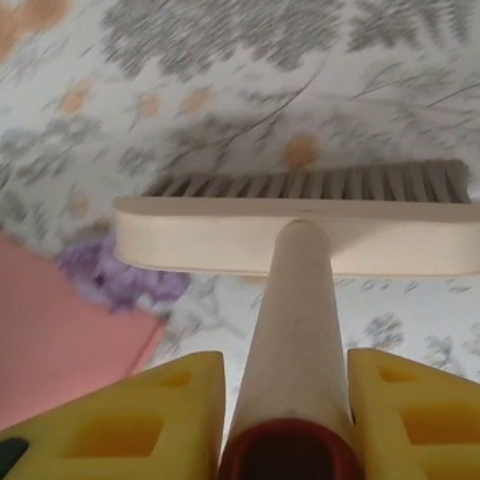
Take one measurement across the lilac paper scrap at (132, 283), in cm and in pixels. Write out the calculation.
Actual span ~ 7.0 cm
Endpoints: (67, 244), (172, 307)
Span in the image = sqrt((172 - 67)**2 + (307 - 244)**2) = 122 px
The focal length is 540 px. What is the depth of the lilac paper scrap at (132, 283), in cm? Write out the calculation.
Depth = focal length * actual span / span in the image = 540 * 7.0 / 122 = 31.0 cm
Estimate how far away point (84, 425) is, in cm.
6.7
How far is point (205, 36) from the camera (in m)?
0.32
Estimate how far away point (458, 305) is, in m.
0.27
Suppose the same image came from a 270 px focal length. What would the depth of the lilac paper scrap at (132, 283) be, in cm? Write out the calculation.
Depth = focal length * actual span / span in the image = 270 * 7.0 / 122 = 15.5 cm
